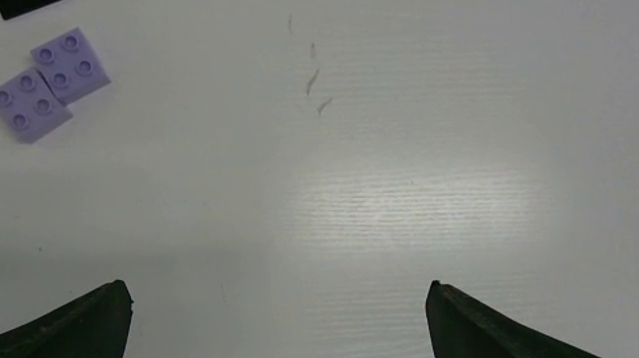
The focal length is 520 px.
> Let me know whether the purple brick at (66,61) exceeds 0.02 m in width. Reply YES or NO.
YES
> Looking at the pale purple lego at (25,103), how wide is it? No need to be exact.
About 3 cm
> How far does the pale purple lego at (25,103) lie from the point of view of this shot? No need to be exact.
About 30 cm
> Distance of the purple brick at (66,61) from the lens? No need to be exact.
About 30 cm
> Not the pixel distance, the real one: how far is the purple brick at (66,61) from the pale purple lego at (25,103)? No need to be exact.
About 3 cm
